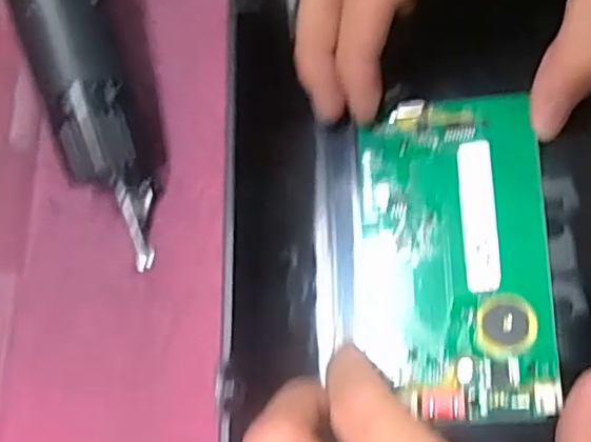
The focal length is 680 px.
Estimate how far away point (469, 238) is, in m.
0.215
